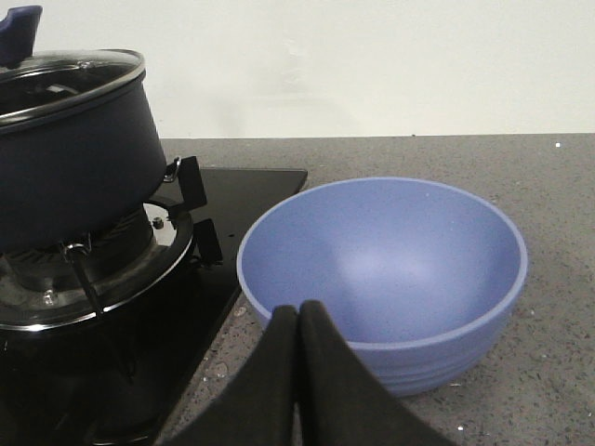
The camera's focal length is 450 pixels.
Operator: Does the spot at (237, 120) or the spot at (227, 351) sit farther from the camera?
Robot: the spot at (237, 120)
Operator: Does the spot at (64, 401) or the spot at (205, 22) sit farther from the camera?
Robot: the spot at (205, 22)
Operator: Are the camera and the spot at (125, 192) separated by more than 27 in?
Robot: no
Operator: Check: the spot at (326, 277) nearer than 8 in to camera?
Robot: no
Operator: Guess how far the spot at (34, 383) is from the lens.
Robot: 10.9 in
